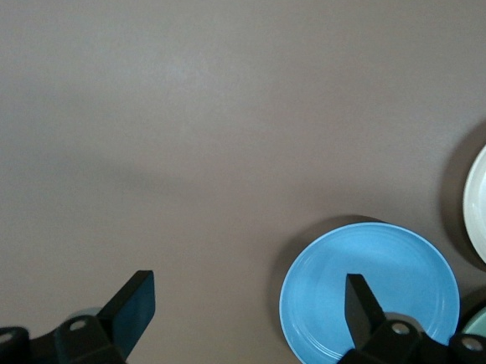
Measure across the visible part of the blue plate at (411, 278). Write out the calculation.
Physical size ≈ 19.2 cm
Opposite edges: (280, 304), (452, 274)
Size in the image = sqrt((452 - 280)^2 + (304 - 274)^2) = 175 px
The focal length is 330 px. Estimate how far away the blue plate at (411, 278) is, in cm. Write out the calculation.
Distance = focal length * physical size / size in the image = 330 * 19.2 / 175 = 36.2 cm
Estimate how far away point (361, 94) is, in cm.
35.9
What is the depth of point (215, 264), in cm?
38.8
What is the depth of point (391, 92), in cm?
35.7
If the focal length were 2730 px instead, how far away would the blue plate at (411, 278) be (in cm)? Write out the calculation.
Distance = focal length * physical size / size in the image = 2730 * 19.2 / 175 = 299.5 cm
